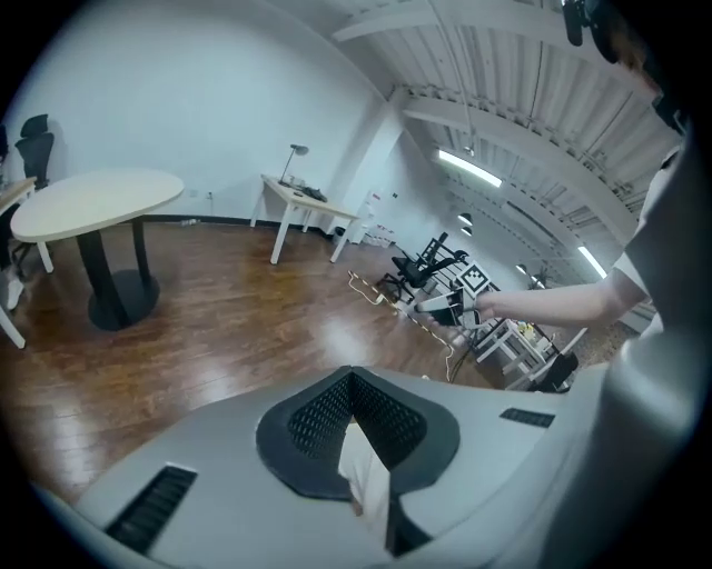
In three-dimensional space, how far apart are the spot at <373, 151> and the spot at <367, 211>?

About 1.2 meters

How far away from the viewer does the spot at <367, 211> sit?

About 3.4 meters

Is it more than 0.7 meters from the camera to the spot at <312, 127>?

Yes

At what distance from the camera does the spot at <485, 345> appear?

About 2.8 meters

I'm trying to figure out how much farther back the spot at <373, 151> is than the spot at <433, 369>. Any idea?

About 0.8 meters

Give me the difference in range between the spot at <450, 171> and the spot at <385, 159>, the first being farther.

About 1.7 meters

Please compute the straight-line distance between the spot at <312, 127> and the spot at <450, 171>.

About 4.7 meters

